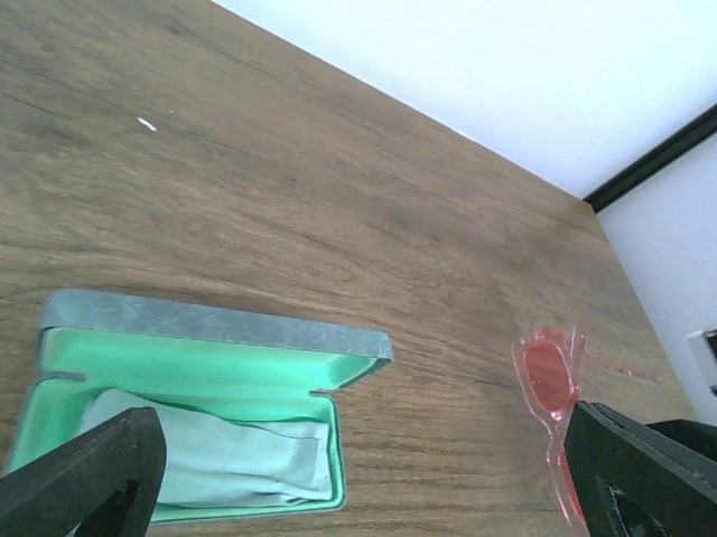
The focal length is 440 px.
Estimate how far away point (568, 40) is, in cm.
59.0
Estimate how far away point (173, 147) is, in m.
0.341
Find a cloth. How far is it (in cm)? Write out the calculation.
Location: (222, 463)
Endpoints: (198, 506), (213, 416)
Size in pixels = sqrt((213 - 198)^2 + (506 - 416)^2) = 91 px
Physical size ≈ 4.4 cm
Distance = focal length * physical size / size in pixels = 440 * 4.4 / 91 = 21.3 cm
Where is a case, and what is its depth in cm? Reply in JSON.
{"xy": [238, 366], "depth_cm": 23.3}
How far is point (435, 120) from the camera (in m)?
0.678
